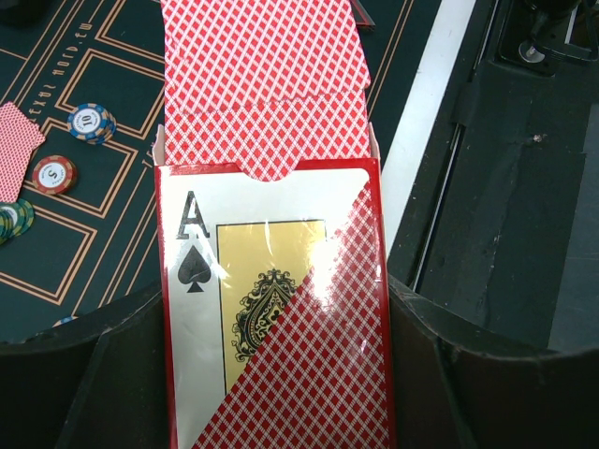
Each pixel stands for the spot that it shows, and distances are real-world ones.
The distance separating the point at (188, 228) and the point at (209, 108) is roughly 3.7 centimeters.
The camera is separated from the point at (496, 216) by 37.9 centimeters.
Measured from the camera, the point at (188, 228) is 10.2 centimeters away.
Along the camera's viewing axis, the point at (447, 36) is 42.7 centimeters out.
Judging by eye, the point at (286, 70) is 11.4 centimeters from the camera.
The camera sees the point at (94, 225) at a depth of 36.6 centimeters.
